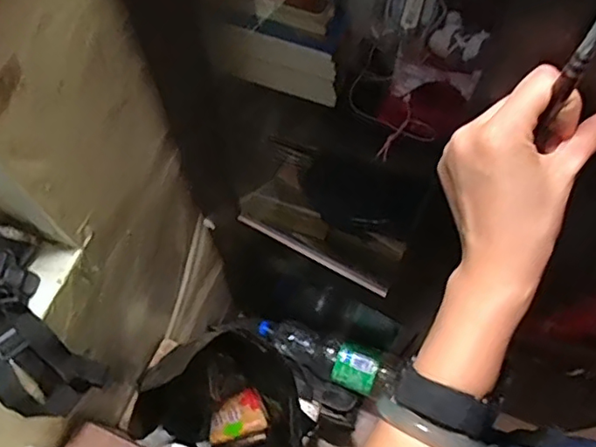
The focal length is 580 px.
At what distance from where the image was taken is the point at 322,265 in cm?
82.9

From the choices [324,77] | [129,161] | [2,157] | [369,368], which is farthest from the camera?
[369,368]

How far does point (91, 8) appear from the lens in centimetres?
51.4

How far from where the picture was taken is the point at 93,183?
0.633m

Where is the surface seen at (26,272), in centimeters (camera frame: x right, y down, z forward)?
(-28.4, 5.2, 60.6)

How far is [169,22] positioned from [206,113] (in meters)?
0.151

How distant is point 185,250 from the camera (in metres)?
0.938

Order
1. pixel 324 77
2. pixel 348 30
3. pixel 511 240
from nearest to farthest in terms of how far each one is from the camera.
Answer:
1. pixel 511 240
2. pixel 324 77
3. pixel 348 30

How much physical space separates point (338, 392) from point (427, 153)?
73.5 centimetres

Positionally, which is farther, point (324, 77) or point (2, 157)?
point (324, 77)

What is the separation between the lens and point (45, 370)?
0.633 metres

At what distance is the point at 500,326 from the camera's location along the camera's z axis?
344 millimetres

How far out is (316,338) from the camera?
1.312 meters

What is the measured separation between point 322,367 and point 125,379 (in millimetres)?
444

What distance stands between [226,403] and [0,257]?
42.3cm

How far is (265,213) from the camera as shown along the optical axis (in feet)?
2.827

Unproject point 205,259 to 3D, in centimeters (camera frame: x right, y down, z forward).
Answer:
(-16.2, 6.3, 101.9)

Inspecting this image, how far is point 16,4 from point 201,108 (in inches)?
9.74

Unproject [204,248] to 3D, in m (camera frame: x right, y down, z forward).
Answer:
(-0.160, 0.042, 0.989)

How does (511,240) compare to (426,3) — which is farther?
(426,3)

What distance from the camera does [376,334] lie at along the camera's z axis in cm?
119.2

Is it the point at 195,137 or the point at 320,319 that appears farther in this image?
the point at 320,319

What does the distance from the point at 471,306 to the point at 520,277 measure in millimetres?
33
